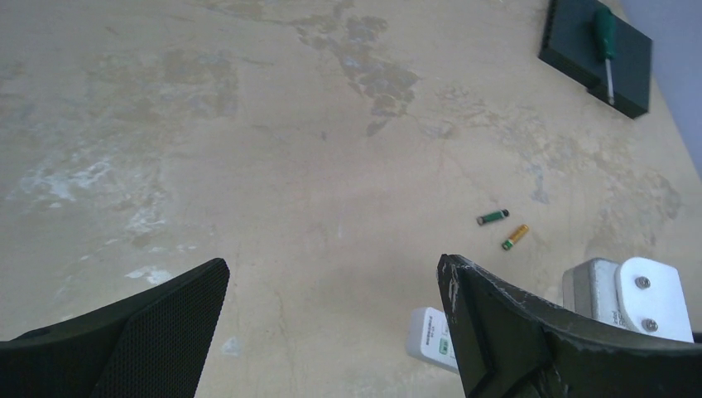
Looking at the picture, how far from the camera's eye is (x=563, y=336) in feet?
0.22

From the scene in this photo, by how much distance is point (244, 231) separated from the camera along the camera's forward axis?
350 mm

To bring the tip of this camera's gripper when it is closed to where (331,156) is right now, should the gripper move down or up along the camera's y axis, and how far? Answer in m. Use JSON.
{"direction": "up", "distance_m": 0.075}

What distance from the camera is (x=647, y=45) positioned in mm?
600

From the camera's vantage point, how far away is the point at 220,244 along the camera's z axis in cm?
34.1

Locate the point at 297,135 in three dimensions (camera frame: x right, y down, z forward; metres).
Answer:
(-0.065, -0.073, 0.393)

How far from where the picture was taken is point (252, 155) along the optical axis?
37.2 cm

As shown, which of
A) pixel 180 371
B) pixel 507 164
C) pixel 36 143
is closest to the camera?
pixel 180 371

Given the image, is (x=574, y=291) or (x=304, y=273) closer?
(x=574, y=291)

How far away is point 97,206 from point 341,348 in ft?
0.86

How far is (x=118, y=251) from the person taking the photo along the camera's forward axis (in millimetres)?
313

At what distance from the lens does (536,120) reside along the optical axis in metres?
0.51

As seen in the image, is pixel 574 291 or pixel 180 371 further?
pixel 574 291

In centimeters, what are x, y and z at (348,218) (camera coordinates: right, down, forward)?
(-0.8, 1.8, 38.7)

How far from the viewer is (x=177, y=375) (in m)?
0.10

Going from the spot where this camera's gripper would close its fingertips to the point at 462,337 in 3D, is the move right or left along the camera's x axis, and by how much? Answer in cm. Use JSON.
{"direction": "right", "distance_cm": 4.5}

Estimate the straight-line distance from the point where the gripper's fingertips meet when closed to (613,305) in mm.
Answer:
129

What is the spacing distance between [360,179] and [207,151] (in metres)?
0.16

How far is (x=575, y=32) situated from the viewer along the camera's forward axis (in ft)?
1.82

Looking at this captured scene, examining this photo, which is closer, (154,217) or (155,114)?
(154,217)

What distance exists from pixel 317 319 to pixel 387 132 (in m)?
0.23

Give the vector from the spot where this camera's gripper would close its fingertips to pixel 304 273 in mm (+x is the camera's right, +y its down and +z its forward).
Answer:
(-45, 47, 209)

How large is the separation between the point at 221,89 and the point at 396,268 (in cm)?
27.1

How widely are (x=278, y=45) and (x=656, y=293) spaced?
0.41 meters

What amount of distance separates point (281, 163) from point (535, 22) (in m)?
0.48

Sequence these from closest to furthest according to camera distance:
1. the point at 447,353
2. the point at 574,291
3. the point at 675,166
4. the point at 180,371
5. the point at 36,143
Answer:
the point at 180,371 → the point at 574,291 → the point at 447,353 → the point at 36,143 → the point at 675,166

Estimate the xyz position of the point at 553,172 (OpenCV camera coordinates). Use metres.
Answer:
(0.276, -0.041, 0.496)
